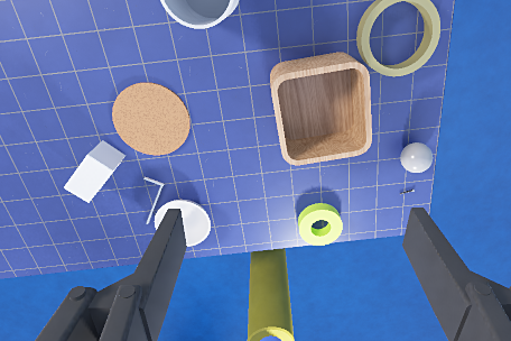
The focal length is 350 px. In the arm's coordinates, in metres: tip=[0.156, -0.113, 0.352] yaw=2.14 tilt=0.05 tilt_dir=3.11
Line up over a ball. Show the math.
Ball: pixel (416, 157)
Where the gripper would land: (274, 84)
Error right in the picture ≈ 0.194 m
Error up in the picture ≈ -0.109 m
Picture right, in the arm's axes = (cos(yaw), sin(yaw)) = (cos(2.14), sin(2.14)) = (-0.539, 0.842)
Picture up, in the arm's axes = (-sin(yaw), cos(yaw)) = (-0.842, -0.539)
Move = error right * picture right + error up * picture up = 0.194 * (-0.539, 0.842) + (-0.109) * (-0.842, -0.539) = (-0.013, 0.222) m
Target = tip + move = (0.156, -0.113) + (-0.013, 0.222) = (0.143, 0.109) m
Length of the move = sqrt((-0.013)^2 + 0.222^2) = 0.222 m
Lined up already (within 0.02 m)? 0.222 >= 0.02, so no
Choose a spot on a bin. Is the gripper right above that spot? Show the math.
Bin: pixel (322, 108)
Where the gripper would land: (274, 84)
Error right in the picture ≈ 0.067 m
Error up in the picture ≈ -0.049 m
Picture right, in the arm's axes = (cos(yaw), sin(yaw)) = (cos(2.14), sin(2.14)) = (-0.539, 0.842)
Picture up, in the arm's axes = (-sin(yaw), cos(yaw)) = (-0.842, -0.539)
Move = error right * picture right + error up * picture up = 0.067 * (-0.539, 0.842) + (-0.049) * (-0.842, -0.539) = (0.005, 0.083) m
Target = tip + move = (0.156, -0.113) + (0.005, 0.083) = (0.161, -0.030) m
Length of the move = sqrt(0.005^2 + 0.083^2) = 0.083 m
Lined up (within 0.02 m)? 0.083 >= 0.02, so no
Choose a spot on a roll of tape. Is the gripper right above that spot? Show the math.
Roll of tape: pixel (425, 44)
Where the gripper would land: (274, 84)
Error right in the picture ≈ 0.189 m
Error up in the picture ≈ 0.034 m
Picture right, in the arm's axes = (cos(yaw), sin(yaw)) = (cos(2.14), sin(2.14)) = (-0.539, 0.842)
Picture up, in the arm's axes = (-sin(yaw), cos(yaw)) = (-0.842, -0.539)
Move = error right * picture right + error up * picture up = 0.189 * (-0.539, 0.842) + 0.034 * (-0.842, -0.539) = (-0.130, 0.141) m
Target = tip + move = (0.156, -0.113) + (-0.130, 0.141) = (0.026, 0.028) m
Length of the move = sqrt((-0.130)^2 + 0.141^2) = 0.192 m
Lined up (within 0.02 m)? 0.192 >= 0.02, so no
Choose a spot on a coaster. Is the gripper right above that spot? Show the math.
Coaster: pixel (150, 118)
Where the gripper would land: (274, 84)
Error right in the picture ≈ -0.163 m
Error up in the picture ≈ -0.060 m
Picture right, in the arm's axes = (cos(yaw), sin(yaw)) = (cos(2.14), sin(2.14)) = (-0.539, 0.842)
Picture up, in the arm's axes = (-sin(yaw), cos(yaw)) = (-0.842, -0.539)
Move = error right * picture right + error up * picture up = -0.163 * (-0.539, 0.842) + (-0.060) * (-0.842, -0.539) = (0.138, -0.105) m
Target = tip + move = (0.156, -0.113) + (0.138, -0.105) = (0.294, -0.218) m
Length of the move = sqrt(0.138^2 + (-0.105)^2) = 0.173 m
Lined up (within 0.02 m)? 0.173 >= 0.02, so no
